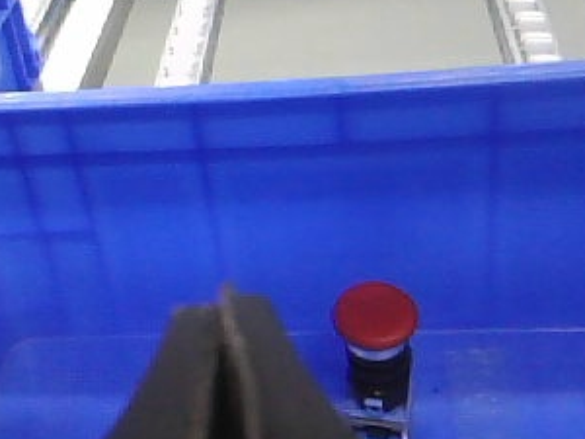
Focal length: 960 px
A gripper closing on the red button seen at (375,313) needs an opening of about 38 millimetres.
